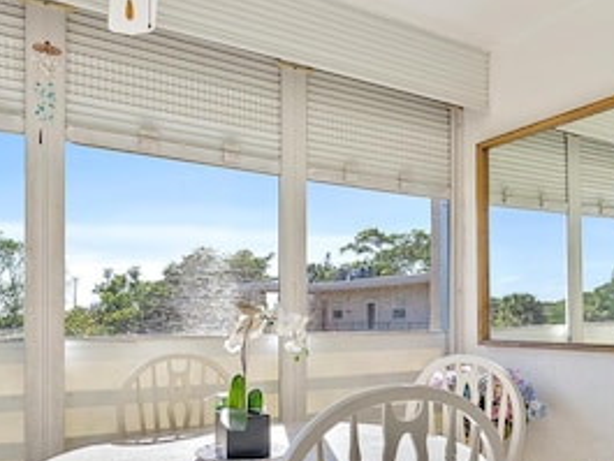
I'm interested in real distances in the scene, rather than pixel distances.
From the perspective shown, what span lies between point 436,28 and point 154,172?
62.9 inches

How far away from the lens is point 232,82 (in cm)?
275

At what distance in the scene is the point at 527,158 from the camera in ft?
10.2

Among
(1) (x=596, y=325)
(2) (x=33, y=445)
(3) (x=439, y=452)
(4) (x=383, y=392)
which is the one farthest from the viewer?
(1) (x=596, y=325)

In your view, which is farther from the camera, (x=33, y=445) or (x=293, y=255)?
(x=293, y=255)

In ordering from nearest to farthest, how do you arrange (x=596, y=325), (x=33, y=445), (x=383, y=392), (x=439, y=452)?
(x=383, y=392) < (x=439, y=452) < (x=33, y=445) < (x=596, y=325)

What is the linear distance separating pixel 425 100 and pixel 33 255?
2.19 m

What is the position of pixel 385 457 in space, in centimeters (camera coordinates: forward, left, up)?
(103, -14, -41)

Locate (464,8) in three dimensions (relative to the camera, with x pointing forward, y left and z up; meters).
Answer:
(3.00, -0.71, 0.99)

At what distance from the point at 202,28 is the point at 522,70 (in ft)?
5.36

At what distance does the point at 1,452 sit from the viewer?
1.97 meters

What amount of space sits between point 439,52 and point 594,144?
894 millimetres

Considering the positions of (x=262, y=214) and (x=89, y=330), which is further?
(x=262, y=214)

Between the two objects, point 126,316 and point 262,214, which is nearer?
point 126,316

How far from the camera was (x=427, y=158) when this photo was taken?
337 centimetres

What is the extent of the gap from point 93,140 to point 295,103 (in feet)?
3.21

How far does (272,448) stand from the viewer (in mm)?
1803

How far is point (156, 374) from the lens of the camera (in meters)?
2.26

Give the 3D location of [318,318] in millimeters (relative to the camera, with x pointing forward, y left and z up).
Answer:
(2874, -47, -447)

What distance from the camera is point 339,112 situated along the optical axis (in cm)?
309

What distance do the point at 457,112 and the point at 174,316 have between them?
6.49 ft

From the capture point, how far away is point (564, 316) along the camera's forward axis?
9.22 ft

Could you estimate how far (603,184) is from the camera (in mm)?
2717
